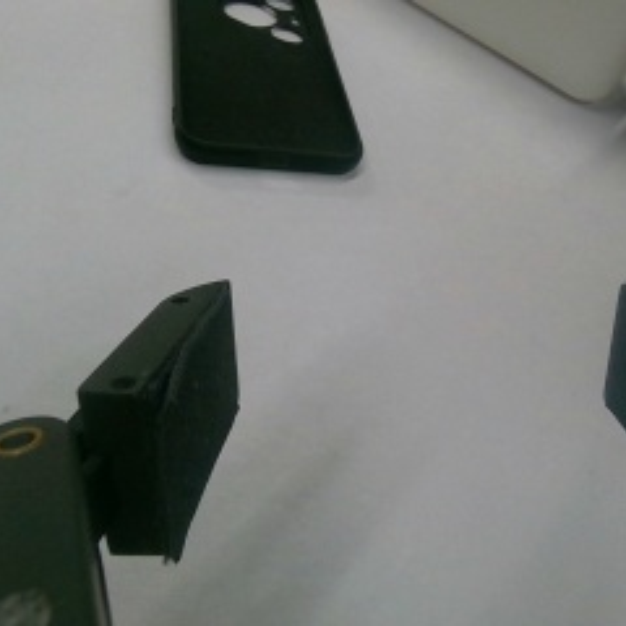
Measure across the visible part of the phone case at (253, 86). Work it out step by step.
Physical size ≈ 7.9 cm
Edges: (176, 86), (340, 86)
Size in the image = 340 - 176 = 164 px
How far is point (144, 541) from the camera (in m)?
0.074
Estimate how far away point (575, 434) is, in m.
0.196
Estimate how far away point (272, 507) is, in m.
0.153
